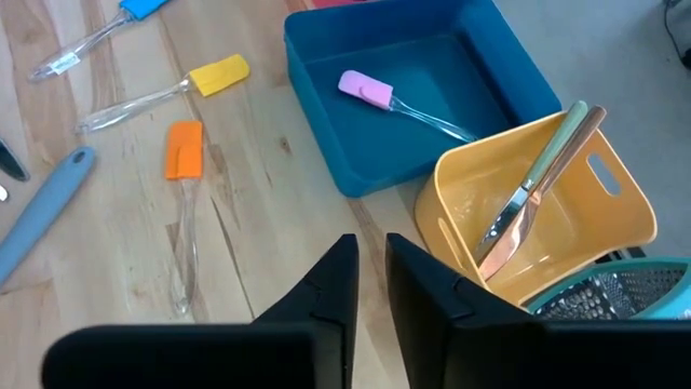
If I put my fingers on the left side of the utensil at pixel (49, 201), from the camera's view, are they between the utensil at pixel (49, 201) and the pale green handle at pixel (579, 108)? no
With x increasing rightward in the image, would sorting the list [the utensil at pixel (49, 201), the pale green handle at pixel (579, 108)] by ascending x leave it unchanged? yes
